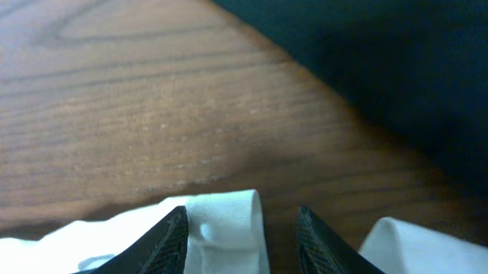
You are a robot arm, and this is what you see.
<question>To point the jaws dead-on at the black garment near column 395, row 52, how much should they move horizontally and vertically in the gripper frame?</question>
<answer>Move the gripper 6.3 cm to the right and 6.1 cm up.</answer>
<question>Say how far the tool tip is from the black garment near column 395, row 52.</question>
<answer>It measures 9.4 cm.</answer>
